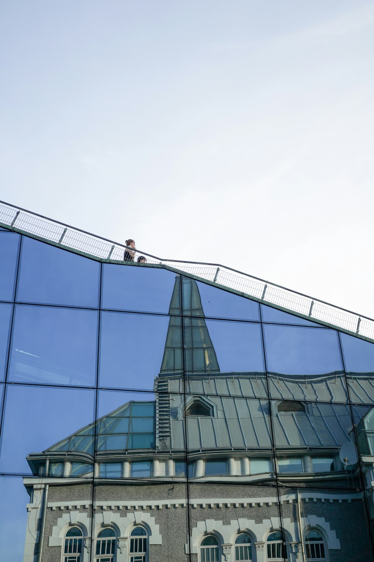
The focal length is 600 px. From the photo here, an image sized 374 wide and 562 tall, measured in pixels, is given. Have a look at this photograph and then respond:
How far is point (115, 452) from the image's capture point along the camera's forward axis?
1652cm

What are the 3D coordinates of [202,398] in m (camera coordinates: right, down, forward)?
(0.47, 3.51, 17.92)

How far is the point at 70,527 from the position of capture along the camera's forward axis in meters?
15.5

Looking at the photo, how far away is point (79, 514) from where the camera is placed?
617 inches

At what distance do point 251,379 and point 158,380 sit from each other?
292cm

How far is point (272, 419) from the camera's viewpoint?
1816 centimetres

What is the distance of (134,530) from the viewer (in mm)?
15898

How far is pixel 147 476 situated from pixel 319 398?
5.98 m

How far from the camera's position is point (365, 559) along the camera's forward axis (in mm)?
16750

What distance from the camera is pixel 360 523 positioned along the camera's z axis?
56.5 feet

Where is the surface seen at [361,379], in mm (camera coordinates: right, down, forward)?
(5626, 3159, 19328)

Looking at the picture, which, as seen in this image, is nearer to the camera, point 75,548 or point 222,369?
point 75,548

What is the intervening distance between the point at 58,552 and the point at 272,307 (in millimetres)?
9705

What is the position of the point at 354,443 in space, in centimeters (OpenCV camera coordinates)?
(512, 496, 1833)

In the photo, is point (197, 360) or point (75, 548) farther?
point (197, 360)

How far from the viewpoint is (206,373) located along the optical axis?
18.3 metres

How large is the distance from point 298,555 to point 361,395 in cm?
528

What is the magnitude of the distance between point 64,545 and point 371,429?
9.68m

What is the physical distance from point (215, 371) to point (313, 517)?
495cm

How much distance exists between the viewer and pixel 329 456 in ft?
58.9
